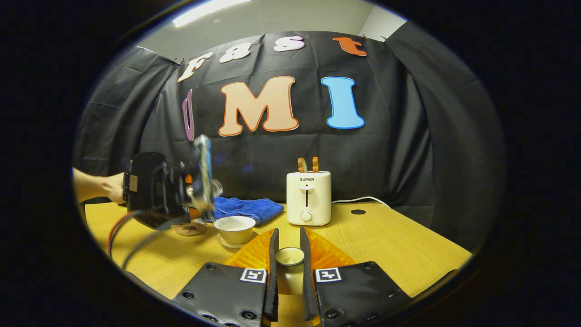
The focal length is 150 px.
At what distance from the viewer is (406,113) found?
1.566 feet

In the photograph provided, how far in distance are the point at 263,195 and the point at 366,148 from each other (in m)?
0.520

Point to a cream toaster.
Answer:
(306,198)

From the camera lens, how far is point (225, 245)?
23.8 cm

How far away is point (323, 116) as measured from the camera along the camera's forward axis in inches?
22.18

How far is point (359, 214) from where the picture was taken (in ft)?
1.464

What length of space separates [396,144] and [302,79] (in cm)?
54.5

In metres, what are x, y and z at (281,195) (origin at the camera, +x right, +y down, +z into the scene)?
(-0.048, 0.144, 0.644)

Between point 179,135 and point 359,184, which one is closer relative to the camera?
point 359,184

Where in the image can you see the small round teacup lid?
(289, 257)

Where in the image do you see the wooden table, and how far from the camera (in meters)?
[399, 245], 0.202 meters

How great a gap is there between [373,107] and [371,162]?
285 millimetres

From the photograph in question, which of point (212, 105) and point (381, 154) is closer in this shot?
point (381, 154)

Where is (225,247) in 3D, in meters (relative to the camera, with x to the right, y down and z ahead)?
(-0.144, 0.197, 0.245)

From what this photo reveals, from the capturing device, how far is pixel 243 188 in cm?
66.4

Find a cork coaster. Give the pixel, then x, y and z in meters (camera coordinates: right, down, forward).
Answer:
(191, 229), at (-0.269, 0.188, 0.284)

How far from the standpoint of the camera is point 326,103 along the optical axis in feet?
1.826

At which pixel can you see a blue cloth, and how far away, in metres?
(245, 206), 0.458 metres

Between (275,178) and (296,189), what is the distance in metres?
0.259

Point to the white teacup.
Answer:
[235,227]

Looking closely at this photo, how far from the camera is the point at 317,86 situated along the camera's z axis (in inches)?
21.79

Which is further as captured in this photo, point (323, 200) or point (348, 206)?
point (348, 206)

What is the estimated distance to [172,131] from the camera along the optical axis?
0.674m
